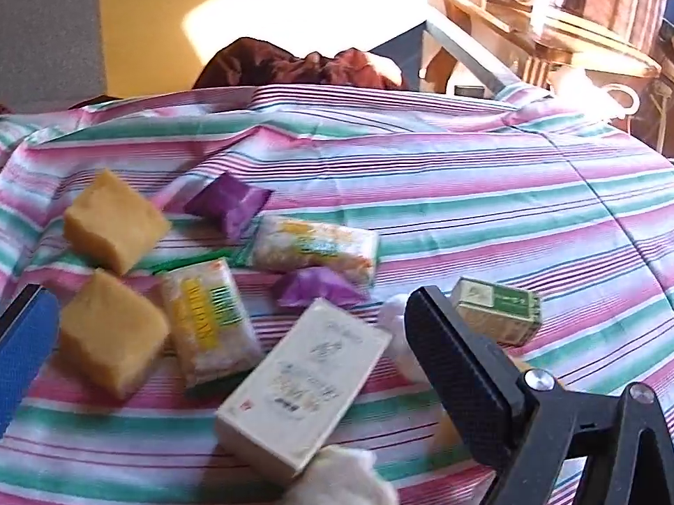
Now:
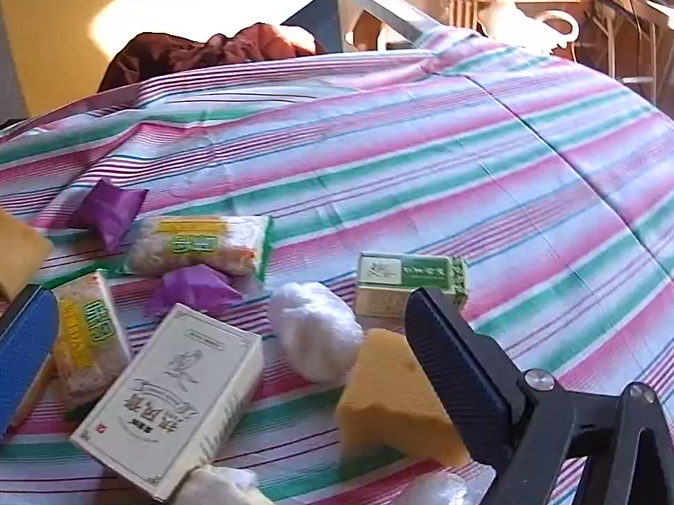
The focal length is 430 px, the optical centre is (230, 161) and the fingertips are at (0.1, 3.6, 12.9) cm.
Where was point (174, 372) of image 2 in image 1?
[317, 359]
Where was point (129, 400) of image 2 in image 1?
[275, 380]
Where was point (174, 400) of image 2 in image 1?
[319, 383]
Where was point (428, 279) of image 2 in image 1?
[512, 306]
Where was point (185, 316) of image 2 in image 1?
[326, 309]
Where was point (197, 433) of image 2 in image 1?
[337, 414]
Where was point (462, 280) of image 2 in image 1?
[539, 311]
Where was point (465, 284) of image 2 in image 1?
[540, 316]
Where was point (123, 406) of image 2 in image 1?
[269, 385]
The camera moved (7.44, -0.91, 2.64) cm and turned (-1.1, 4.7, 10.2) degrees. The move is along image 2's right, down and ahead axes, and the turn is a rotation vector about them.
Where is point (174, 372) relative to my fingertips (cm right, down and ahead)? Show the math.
Same point in image 1: (317, 359)
Lens distortion: too large to triangulate
Estimated depth ≈ 19.1 cm
Right of the camera ≈ -2.7 cm
Down from the camera ≈ 10.3 cm
Offset = (right, down, depth) − fingertips = (-2.7, 10.3, 19.1) − (0.1, 3.6, 12.9) = (-2.8, 6.7, 6.2) cm
Between the fingers? no
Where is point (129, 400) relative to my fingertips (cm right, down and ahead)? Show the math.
Same point in image 1: (275, 380)
Lens distortion: too large to triangulate
Estimated depth ≈ 18.0 cm
Right of the camera ≈ -4.9 cm
Down from the camera ≈ 11.5 cm
Offset = (right, down, depth) − fingertips = (-4.9, 11.5, 18.0) − (0.1, 3.6, 12.9) = (-5.0, 7.9, 5.1) cm
Between the fingers? no
